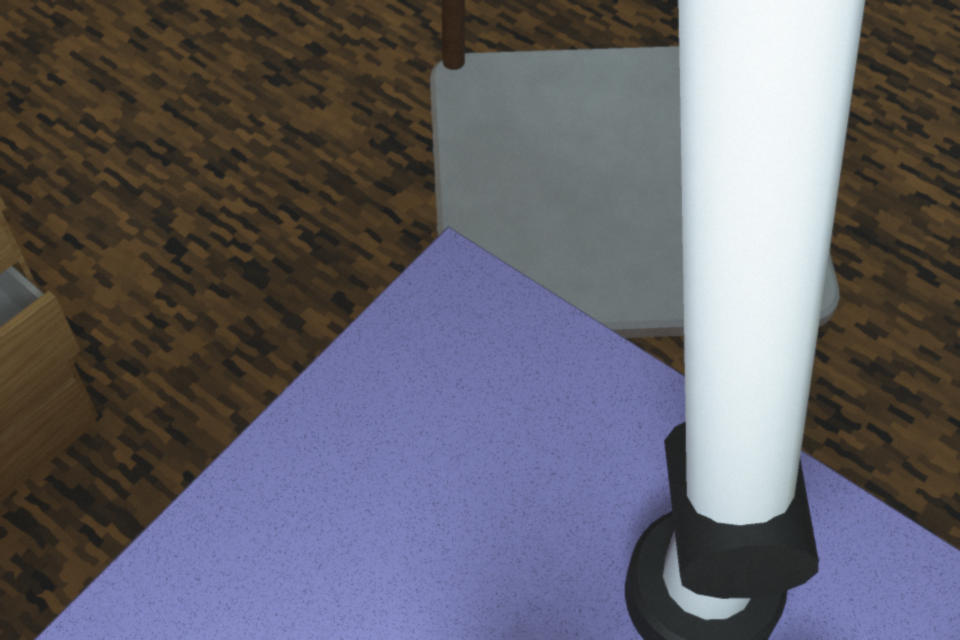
Is the spot at [693, 598] at a shallower depth than the spot at [671, 133]?
yep
Is the spot at [829, 339] at a shallower depth than the spot at [695, 258]?
nope
Is the spot at [61, 386] at a shallower depth than the spot at [675, 452]?
nope
Compute the norm of the vector from the spot at [693, 598] to the spot at [829, 339]. Measure in centimetres.
That's roughly 128 cm.
